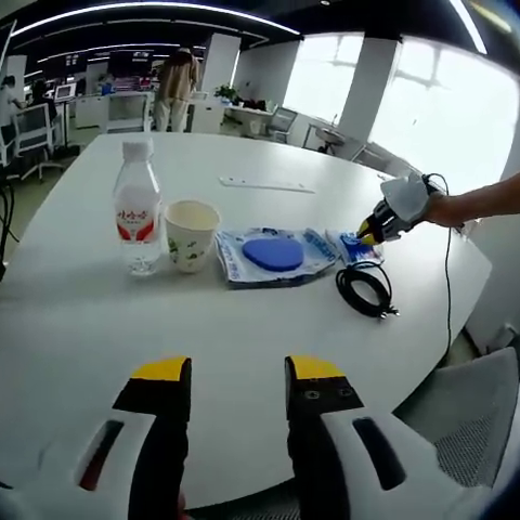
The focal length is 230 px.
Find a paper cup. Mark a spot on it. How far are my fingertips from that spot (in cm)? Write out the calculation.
Where the fingertips would meet: at (234, 347), depth ≈ 12.4 cm
Paper cup: at (192, 221), depth ≈ 31.0 cm
Ahead = object depth - fingertip depth = 31.0 - 12.4 = 18.6 cm
Right of the fingertips ≈ -6.2 cm
Down from the fingertips ≈ -10.2 cm
Straight-line distance = √(ahead² + right² + down²) = √(18.6² + (-6.2)² + (-10.2)²) = 22.1 cm
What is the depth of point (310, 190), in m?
0.66
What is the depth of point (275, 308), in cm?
29.9
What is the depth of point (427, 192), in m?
0.25
